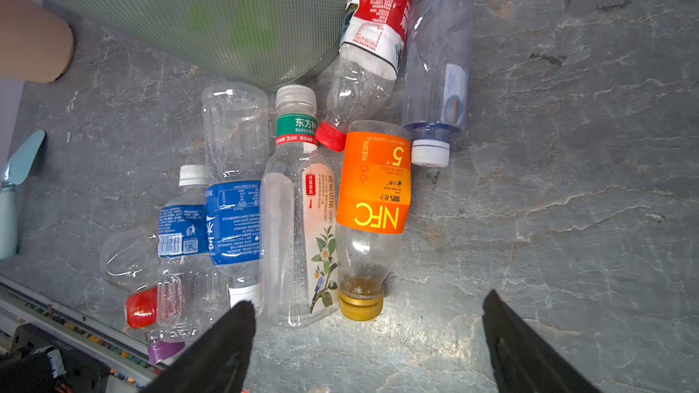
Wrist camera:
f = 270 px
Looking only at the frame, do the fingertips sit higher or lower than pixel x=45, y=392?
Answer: Higher
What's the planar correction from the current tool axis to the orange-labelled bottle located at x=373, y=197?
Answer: Right 0.6 centimeters, down 3.5 centimeters
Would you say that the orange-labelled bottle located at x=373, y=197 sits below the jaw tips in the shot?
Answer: No
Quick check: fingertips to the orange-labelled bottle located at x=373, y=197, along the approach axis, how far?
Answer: Approximately 12.2 centimeters
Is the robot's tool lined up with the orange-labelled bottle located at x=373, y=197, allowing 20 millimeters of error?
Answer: No
